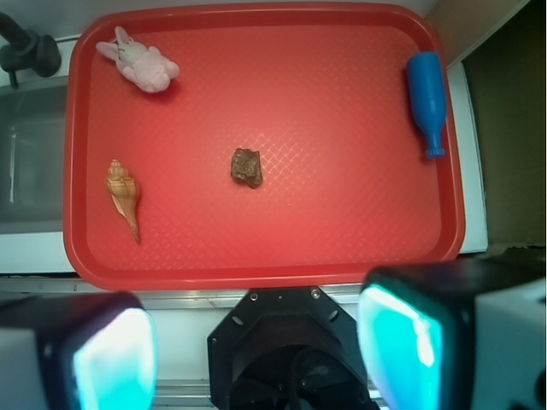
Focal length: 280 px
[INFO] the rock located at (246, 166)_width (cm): 2.9
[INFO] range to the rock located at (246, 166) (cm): 27.2
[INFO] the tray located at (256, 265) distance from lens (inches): 11.5
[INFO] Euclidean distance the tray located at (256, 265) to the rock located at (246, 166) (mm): 101
